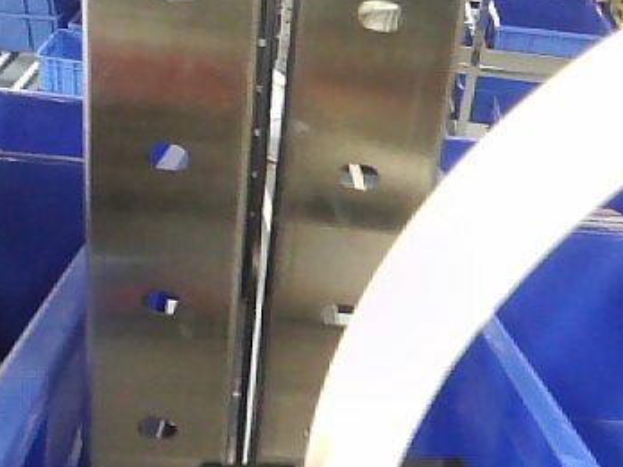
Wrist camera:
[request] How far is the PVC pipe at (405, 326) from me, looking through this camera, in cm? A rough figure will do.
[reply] 10 centimeters
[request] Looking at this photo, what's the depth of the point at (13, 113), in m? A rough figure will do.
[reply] 1.08 meters
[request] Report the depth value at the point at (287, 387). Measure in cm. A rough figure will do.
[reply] 29 centimeters
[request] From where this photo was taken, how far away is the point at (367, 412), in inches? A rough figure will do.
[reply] 4 inches
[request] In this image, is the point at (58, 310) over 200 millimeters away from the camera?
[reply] yep
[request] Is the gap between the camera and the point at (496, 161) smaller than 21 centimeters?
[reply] yep
